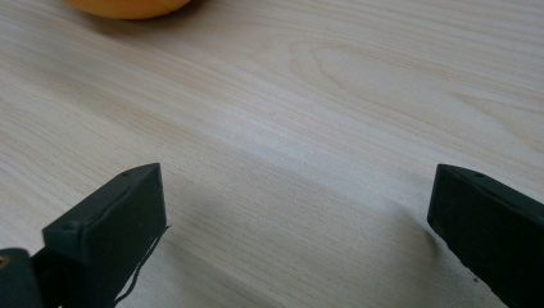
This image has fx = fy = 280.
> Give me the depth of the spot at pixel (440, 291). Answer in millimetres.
90 millimetres
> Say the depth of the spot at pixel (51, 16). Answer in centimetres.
17.2 centimetres
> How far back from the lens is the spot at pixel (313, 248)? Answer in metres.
0.098 metres
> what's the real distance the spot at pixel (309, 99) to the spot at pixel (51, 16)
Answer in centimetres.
17.0 centimetres
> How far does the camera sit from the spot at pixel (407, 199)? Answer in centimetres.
10.6 centimetres
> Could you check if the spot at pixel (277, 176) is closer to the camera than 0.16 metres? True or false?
True
